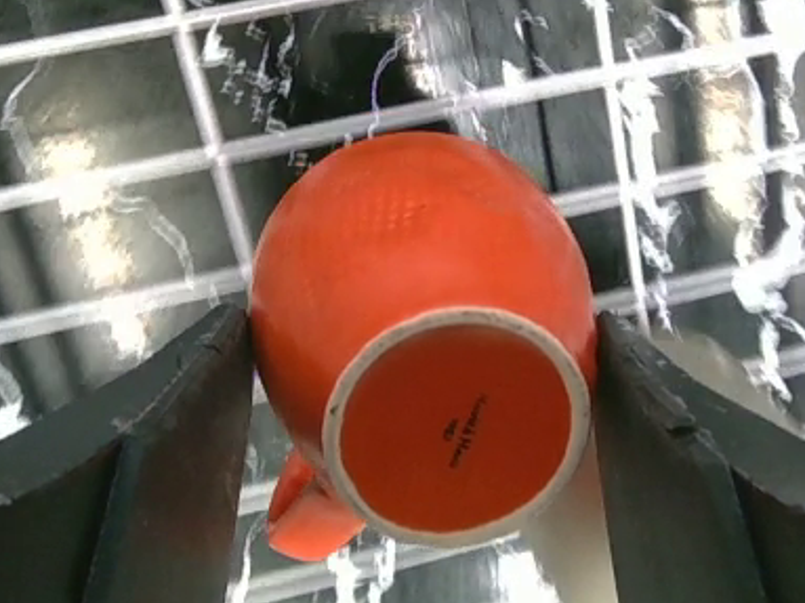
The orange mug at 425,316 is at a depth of 0.111 metres.
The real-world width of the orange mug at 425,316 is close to 0.054 metres.
